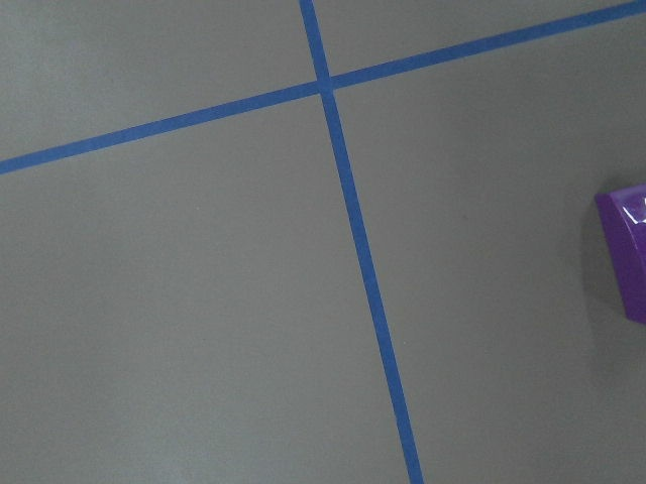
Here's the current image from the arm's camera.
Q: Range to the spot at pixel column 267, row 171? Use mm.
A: Roughly 357 millimetres from the viewpoint.
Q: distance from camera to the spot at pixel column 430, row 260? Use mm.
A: Its depth is about 352 millimetres.
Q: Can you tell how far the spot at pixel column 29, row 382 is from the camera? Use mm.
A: Looks like 371 millimetres.
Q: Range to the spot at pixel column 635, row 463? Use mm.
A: 345 millimetres or so.
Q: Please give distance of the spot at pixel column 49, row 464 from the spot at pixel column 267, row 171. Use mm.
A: Straight line: 290 millimetres.
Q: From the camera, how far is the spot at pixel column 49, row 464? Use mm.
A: Looks like 372 millimetres.
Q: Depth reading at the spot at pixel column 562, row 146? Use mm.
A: 345 millimetres or so.
